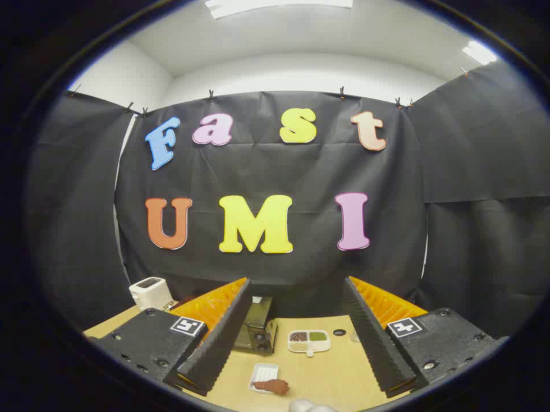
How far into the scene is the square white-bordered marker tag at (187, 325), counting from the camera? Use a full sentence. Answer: The distance from the camera to the square white-bordered marker tag at (187, 325) is 6.3 cm.
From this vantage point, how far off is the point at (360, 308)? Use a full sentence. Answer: Relative to the camera, the point at (360, 308) sits at a depth of 9.0 cm.
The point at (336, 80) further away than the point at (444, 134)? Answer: Yes
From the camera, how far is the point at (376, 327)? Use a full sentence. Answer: The camera's distance to the point at (376, 327) comes out to 6.3 cm.
